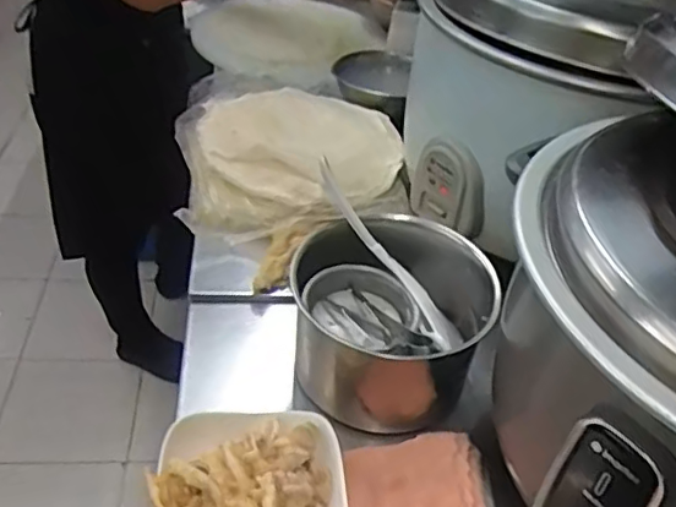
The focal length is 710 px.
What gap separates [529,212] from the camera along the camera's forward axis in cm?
53.3

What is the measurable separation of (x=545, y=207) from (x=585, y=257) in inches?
1.98

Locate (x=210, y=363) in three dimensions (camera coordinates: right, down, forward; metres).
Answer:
(-0.132, 0.113, 0.739)

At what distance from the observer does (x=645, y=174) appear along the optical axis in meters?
0.519

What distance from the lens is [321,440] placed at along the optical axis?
62.3 centimetres

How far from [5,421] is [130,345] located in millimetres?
362

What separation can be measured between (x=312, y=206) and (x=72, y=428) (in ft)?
3.960

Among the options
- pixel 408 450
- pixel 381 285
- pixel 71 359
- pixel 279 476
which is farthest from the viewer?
pixel 71 359

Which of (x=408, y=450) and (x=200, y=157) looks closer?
(x=408, y=450)

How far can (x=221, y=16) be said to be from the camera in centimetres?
142.1

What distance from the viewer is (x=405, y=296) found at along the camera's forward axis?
2.350 feet

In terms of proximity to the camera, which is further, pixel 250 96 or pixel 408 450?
pixel 250 96

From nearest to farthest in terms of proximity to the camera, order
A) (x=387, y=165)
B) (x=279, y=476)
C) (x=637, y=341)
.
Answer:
(x=637, y=341), (x=279, y=476), (x=387, y=165)

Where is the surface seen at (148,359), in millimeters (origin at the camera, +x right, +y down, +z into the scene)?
(-458, 256, 1730)

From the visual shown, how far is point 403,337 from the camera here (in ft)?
2.114

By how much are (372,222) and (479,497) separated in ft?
0.957

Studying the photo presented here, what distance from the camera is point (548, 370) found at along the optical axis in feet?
1.930

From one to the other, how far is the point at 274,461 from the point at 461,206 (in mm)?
374

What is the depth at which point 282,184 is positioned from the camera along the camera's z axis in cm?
88.7

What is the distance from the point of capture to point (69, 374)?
173.6 centimetres

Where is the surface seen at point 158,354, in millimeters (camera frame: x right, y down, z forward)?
(-432, 243, 1720)

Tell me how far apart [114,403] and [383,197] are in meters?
1.136
